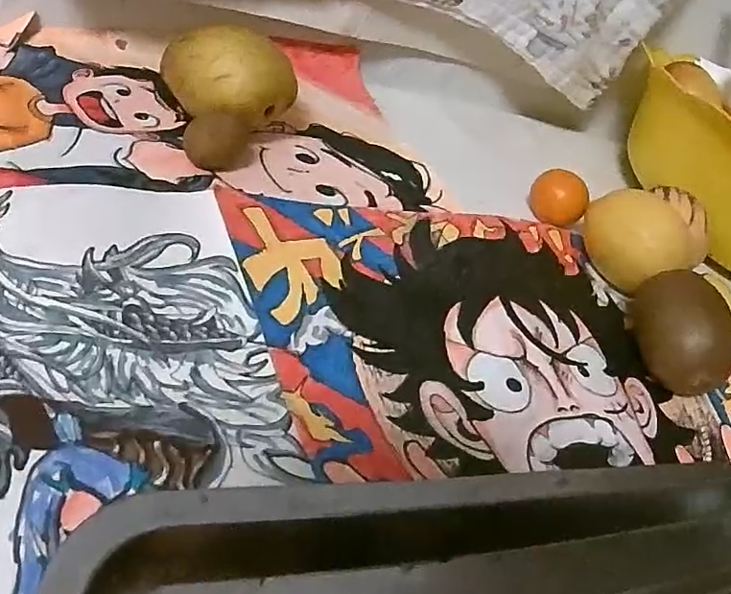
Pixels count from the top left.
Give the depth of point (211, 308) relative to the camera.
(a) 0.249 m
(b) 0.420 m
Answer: a
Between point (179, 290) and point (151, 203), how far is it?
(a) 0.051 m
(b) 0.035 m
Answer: a
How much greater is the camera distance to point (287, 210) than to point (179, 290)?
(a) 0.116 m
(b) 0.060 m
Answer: b
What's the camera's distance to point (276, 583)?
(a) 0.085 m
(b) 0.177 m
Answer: b
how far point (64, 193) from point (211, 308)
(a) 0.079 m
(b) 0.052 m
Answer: a
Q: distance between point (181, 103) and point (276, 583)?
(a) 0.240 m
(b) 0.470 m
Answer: a
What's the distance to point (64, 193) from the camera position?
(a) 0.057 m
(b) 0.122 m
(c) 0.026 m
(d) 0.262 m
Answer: d
